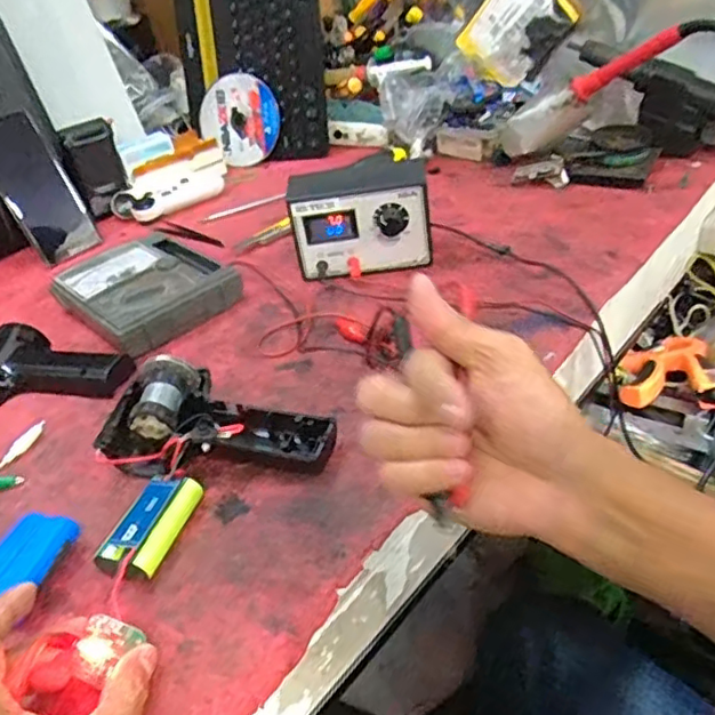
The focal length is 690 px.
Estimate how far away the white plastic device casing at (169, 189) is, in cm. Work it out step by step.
Endpoints: (112, 211), (226, 166)
Physical span ≈ 15.0 cm
Span in the image = √((226 - 112)² + (211 - 166)²) = 123 px
Distance from the camera = focal length · physical span / span in the image = 690 · 15.0 / 123 = 84.1 cm
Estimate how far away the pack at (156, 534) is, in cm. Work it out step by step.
Endpoints: (187, 476), (113, 574)
Physical span ≈ 7.2 cm
Span in the image = √((187 - 113)² + (574 - 476)²) = 123 px
Distance from the camera = focal length · physical span / span in the image = 690 · 7.2 / 123 = 40.4 cm
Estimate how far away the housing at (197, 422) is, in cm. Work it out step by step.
Endpoints: (123, 393), (320, 470)
Physical span ≈ 14.1 cm
Span in the image = √((320 - 123)² + (470 - 393)²) = 212 px
Distance from the camera = focal length · physical span / span in the image = 690 · 14.1 / 212 = 45.9 cm
